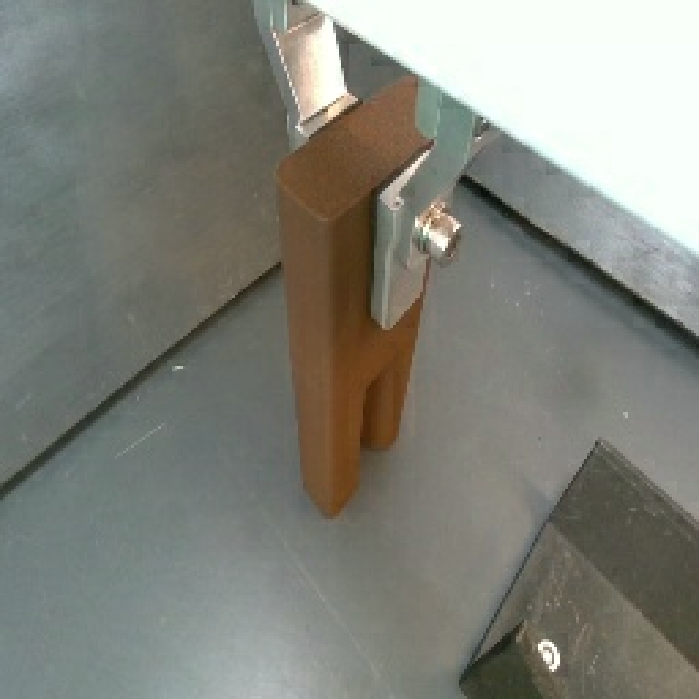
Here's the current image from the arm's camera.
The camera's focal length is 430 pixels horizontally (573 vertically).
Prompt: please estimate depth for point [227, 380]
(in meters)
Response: Roughly 0.262 m

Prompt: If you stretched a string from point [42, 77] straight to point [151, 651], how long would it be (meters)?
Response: Roughly 0.226 m

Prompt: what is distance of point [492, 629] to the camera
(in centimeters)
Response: Roughly 19.4 cm

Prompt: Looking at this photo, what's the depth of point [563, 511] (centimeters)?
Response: Roughly 21.3 cm

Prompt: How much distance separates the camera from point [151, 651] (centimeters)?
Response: Roughly 19.4 cm

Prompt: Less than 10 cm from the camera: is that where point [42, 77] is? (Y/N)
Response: N

